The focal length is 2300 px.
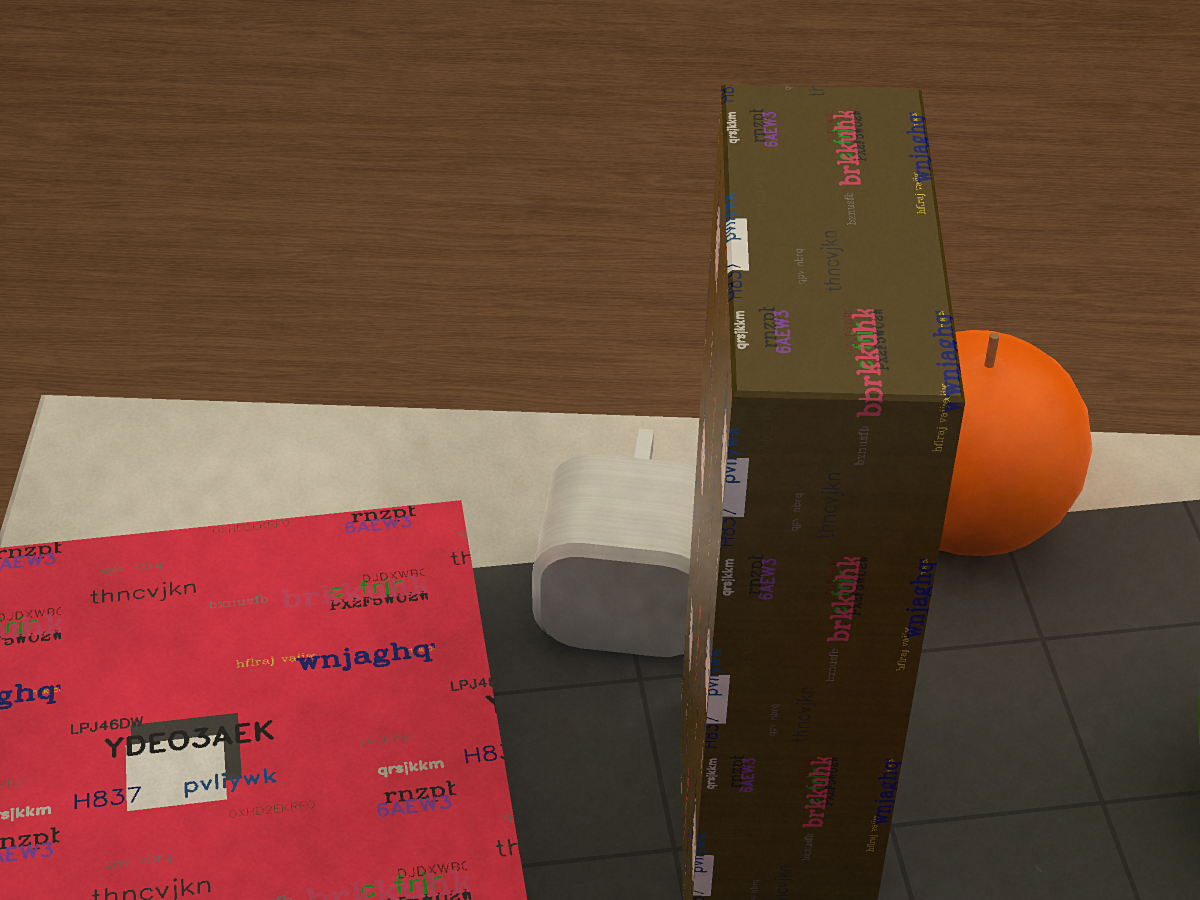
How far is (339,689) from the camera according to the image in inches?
21.65

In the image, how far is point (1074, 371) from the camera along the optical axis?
1.962 meters

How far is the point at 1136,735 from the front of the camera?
58.2 centimetres

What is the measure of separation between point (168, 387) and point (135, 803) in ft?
4.701

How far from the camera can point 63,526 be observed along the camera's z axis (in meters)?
0.629

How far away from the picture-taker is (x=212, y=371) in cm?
194.4

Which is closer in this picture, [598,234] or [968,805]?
[968,805]

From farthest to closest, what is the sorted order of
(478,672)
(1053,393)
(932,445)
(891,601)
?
(1053,393) → (478,672) → (891,601) → (932,445)

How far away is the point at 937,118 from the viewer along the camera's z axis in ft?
7.272

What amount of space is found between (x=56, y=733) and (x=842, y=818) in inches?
7.47

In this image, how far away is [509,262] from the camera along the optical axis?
205.2 centimetres

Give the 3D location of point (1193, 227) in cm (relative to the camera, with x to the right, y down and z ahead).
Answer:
(54.2, -20.3, 210.4)

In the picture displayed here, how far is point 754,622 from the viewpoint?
0.429 meters

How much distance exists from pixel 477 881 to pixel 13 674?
5.01 inches

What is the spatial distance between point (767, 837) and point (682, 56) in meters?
1.868

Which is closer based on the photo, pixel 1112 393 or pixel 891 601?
pixel 891 601

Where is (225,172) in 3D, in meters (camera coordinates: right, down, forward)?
(-0.348, -0.258, 2.138)
